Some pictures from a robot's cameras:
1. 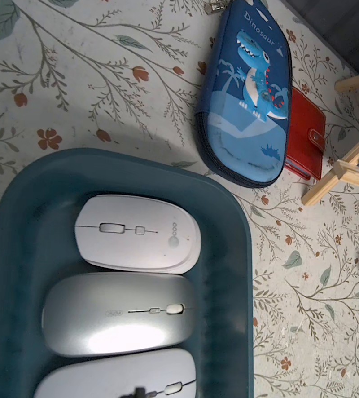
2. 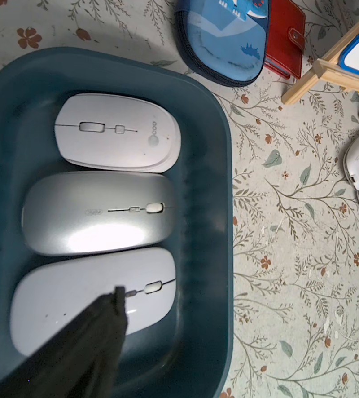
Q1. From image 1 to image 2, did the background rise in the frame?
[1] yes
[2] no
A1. [1]

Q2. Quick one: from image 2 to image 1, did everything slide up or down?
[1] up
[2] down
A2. [2]

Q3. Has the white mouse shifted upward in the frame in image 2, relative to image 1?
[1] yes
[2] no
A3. [1]

